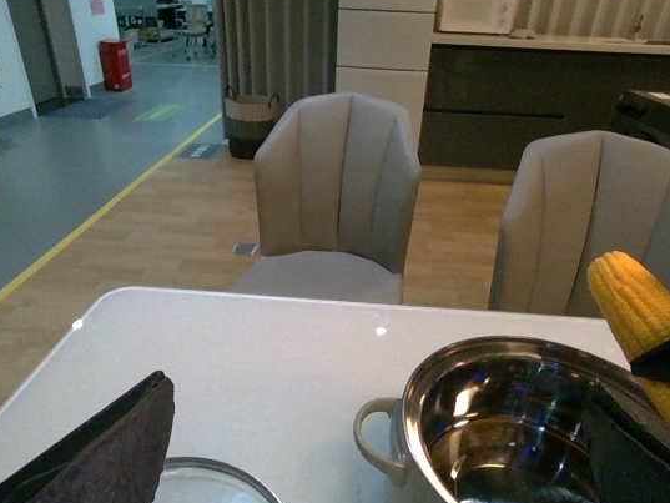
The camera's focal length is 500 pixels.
Q1. Give me the side offset to the open pot near (480, 355), measured from the fingertips.
A1. For the open pot near (480, 355): 13.3 centimetres to the right.

Q2. How far would my fingertips travel in a straight line to get to the corn near (644, 312)?
A2. 29.3 centimetres, roughly.

Q3. please estimate depth for the open pot near (480, 355)
A3. That's 46.9 centimetres.

